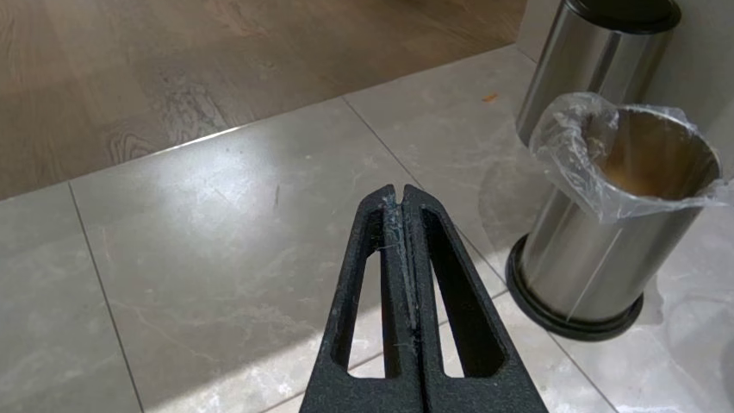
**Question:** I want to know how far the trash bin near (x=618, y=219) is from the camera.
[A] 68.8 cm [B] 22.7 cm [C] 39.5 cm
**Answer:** A

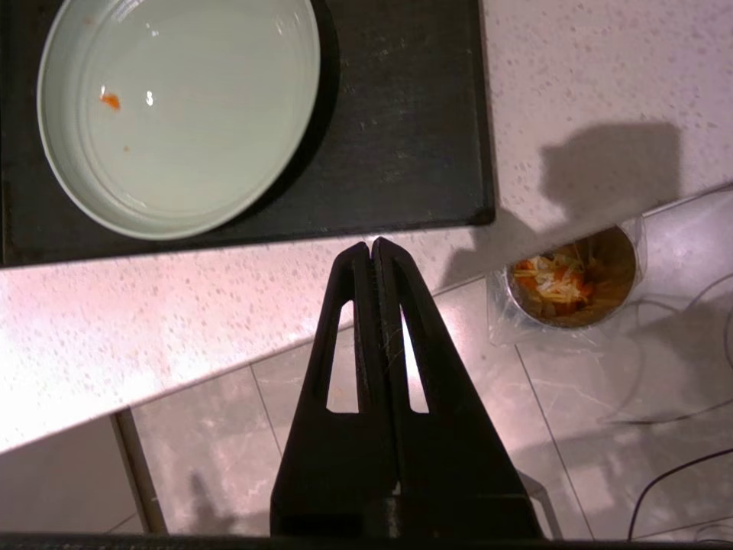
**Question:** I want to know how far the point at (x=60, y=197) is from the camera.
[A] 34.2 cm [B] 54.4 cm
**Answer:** A

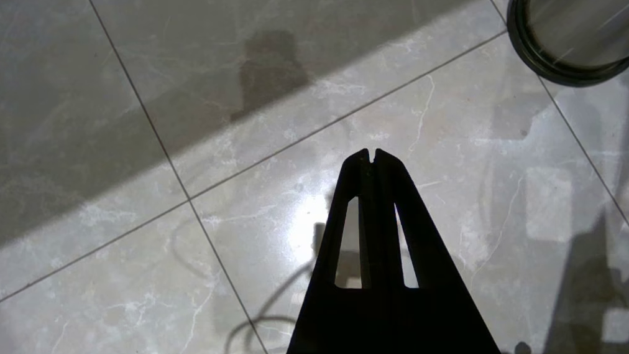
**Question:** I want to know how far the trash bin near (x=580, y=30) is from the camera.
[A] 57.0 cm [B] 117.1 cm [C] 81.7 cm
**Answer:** A

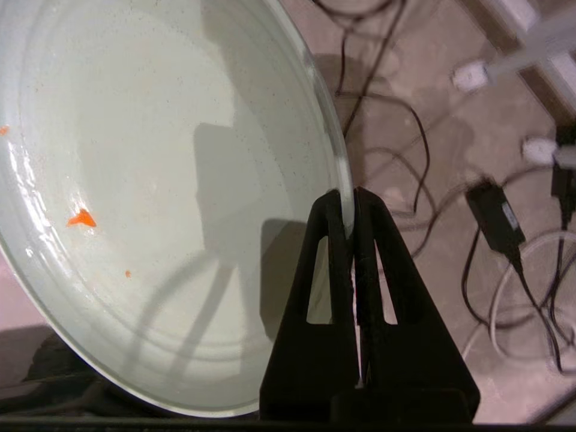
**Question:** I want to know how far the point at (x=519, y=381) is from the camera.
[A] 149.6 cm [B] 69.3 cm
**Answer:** B

